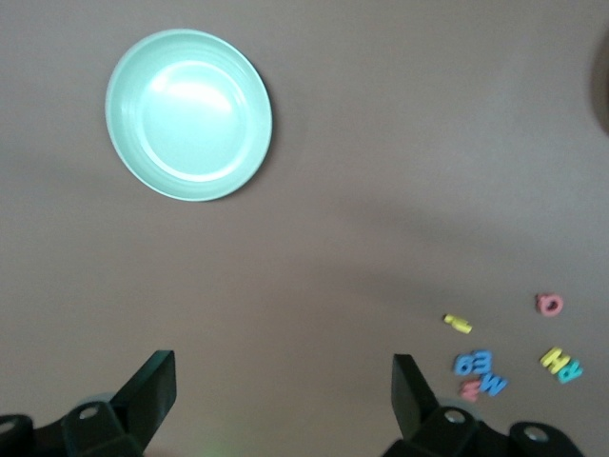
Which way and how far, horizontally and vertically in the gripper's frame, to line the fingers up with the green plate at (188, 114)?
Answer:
Aligning the claw with the green plate at (188, 114) in the end effector's frame takes 14.0 cm to the left and 18.4 cm up.
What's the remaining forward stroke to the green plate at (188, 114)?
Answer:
Only counting the approach direction, the green plate at (188, 114) is forward of the fingertip plane by 31.8 cm.
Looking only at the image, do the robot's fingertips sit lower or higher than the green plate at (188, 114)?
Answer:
In the image, the robot's fingertips appear lower than the green plate at (188, 114).
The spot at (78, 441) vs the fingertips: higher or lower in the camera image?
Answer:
In the camera image, the spot at (78, 441) appears lower than the fingertips.
